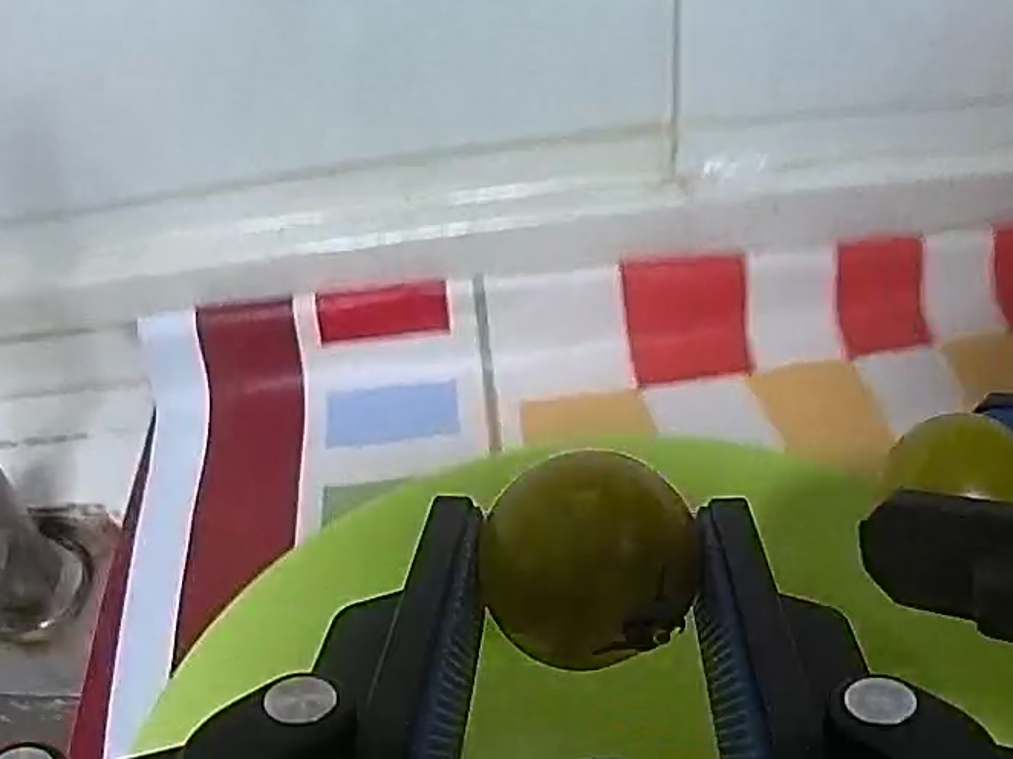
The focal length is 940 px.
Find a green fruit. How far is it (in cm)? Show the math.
Pixel: (585, 548)
Opposite edges: (479, 560), (698, 560)
Size in the image = 698 - 479 = 219 px
Actual size ≈ 2.6 cm
Depth = focal length · actual size / size in the image = 940 · 2.6 / 219 = 11.2 cm
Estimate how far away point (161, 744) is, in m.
0.174
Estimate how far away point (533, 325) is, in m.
0.298
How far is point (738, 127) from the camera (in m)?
0.303
